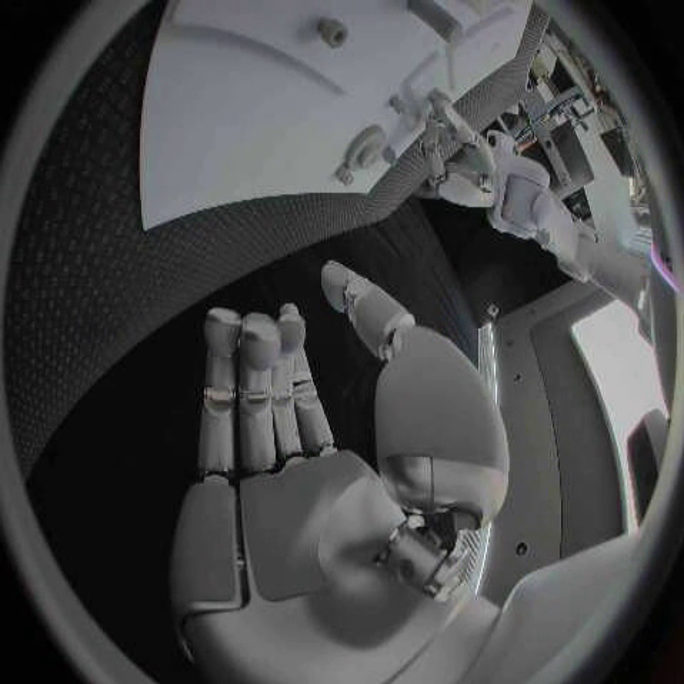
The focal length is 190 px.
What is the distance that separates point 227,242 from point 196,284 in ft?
0.200

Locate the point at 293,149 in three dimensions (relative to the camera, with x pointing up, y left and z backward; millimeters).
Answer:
(143, 44, -142)

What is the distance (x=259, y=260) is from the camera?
0.284m

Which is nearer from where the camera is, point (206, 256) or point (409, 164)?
point (206, 256)

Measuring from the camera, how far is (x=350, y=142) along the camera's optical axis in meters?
0.183

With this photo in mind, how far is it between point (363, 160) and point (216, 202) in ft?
0.585

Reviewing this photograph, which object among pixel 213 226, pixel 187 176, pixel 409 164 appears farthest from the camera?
pixel 409 164

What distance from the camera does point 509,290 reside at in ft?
9.208

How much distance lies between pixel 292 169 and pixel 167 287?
166mm

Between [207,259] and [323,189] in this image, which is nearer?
[207,259]

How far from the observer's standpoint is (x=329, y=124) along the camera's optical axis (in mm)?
140

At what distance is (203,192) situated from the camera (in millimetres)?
109

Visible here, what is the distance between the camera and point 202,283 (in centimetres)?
20.2

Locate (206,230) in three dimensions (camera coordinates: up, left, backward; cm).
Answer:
(8.6, 12.9, -14.5)

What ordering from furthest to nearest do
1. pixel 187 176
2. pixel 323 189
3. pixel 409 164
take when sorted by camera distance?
pixel 409 164 > pixel 323 189 > pixel 187 176

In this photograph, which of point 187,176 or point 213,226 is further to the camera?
point 213,226

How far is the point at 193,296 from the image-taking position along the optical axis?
8.06 inches

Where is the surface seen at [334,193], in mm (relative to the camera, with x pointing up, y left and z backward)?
(197, 11, -284)

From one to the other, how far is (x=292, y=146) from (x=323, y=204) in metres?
0.160

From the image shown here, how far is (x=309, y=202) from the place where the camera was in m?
0.253

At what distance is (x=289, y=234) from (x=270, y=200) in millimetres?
107

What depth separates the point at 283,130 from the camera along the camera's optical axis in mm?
116

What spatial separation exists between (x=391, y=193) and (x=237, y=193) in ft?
1.622
